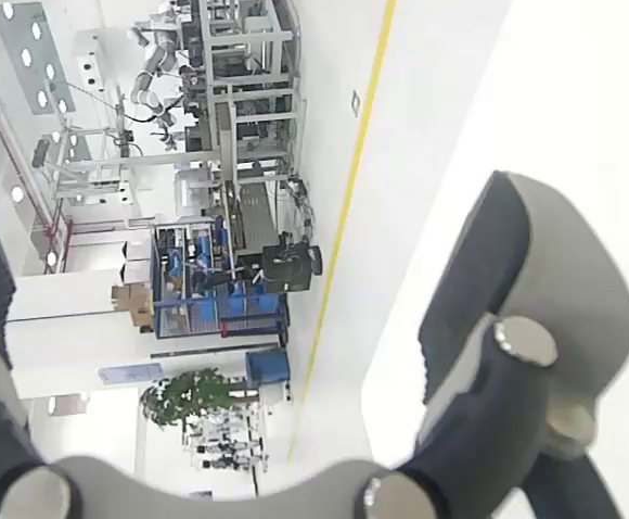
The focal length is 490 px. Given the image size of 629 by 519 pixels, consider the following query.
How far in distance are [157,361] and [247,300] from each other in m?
1.327

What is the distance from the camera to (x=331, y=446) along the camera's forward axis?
4.587 metres

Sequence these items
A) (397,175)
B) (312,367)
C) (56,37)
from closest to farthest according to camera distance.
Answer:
(397,175) → (312,367) → (56,37)

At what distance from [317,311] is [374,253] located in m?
1.763

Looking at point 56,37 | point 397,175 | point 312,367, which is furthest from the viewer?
point 56,37

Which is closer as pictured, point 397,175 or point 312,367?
point 397,175

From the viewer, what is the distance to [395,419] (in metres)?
0.746

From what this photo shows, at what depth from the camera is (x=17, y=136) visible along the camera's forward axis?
9.527m

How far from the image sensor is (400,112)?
2.273m

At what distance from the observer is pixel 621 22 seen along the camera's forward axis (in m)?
0.284

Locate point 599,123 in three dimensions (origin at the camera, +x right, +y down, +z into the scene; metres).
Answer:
(0.164, -0.085, 0.314)

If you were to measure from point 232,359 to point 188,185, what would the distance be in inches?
103.39

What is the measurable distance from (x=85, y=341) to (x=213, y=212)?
8.295 ft

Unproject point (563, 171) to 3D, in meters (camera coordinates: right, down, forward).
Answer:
(0.160, -0.063, 0.352)

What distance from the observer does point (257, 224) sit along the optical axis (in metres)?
4.908

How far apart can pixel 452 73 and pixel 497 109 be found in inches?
59.66

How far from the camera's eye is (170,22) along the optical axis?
157.32 inches

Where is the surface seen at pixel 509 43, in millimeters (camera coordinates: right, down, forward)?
(144, -165, 374)

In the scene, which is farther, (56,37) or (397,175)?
(56,37)

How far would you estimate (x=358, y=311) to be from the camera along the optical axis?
3371 mm

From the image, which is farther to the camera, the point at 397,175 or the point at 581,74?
the point at 397,175

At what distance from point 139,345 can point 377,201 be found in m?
4.259

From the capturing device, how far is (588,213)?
13.36 inches
